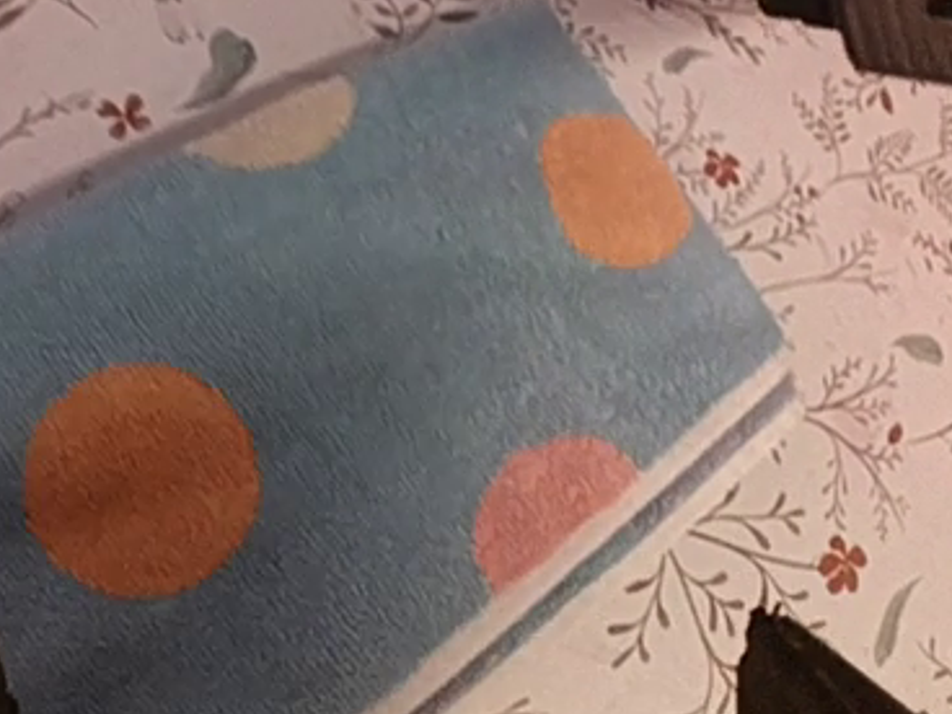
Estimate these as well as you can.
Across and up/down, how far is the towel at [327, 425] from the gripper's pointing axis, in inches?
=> 0.4 in left, 1.0 in down
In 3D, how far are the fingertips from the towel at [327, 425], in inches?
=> 3.3 in
